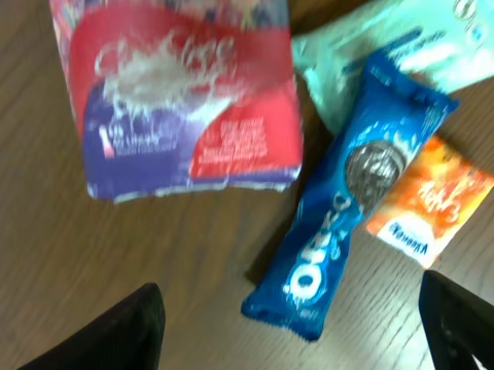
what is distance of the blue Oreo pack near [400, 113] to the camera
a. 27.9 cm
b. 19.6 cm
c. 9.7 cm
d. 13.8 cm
b.
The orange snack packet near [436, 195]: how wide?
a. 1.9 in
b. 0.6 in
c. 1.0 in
a.
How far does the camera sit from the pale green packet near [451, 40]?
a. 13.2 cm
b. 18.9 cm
b.
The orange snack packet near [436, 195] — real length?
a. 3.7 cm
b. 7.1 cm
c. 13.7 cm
b.
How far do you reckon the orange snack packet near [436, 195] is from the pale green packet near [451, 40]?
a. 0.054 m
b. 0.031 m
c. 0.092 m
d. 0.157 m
c.
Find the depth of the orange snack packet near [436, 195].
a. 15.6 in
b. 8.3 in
b.
